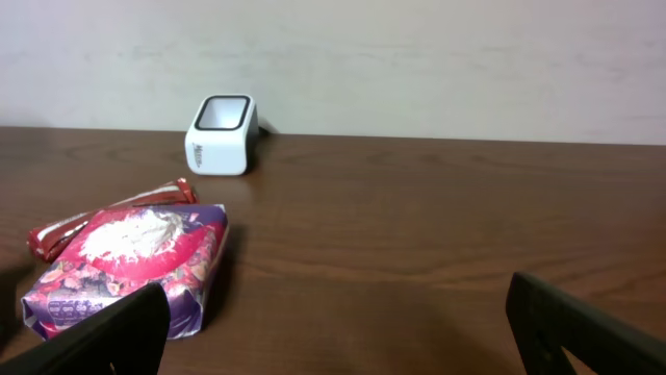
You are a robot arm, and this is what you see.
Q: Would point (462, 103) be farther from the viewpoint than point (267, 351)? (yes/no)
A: yes
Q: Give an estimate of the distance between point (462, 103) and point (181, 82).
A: 48.7 centimetres
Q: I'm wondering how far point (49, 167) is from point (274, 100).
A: 37.0 centimetres
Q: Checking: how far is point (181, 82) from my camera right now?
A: 59.5 centimetres
